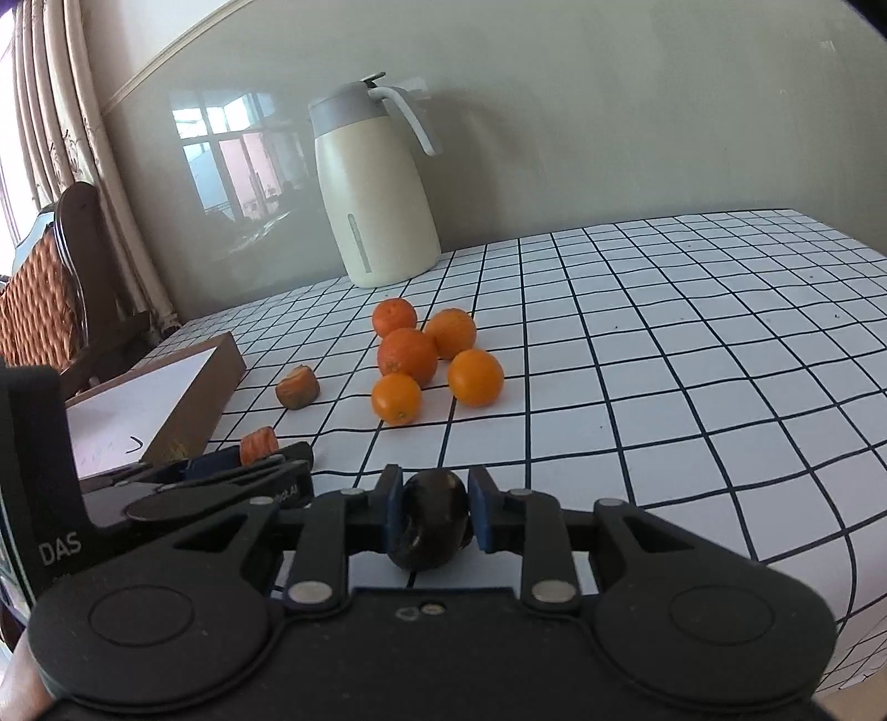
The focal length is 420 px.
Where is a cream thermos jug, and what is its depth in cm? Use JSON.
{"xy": [371, 186], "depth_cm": 46.0}
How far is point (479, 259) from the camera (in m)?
0.518
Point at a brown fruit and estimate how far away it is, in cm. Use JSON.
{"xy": [297, 391], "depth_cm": 30.7}
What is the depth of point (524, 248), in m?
0.511
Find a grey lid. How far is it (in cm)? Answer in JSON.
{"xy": [349, 103], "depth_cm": 41.4}
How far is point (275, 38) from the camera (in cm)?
46.3
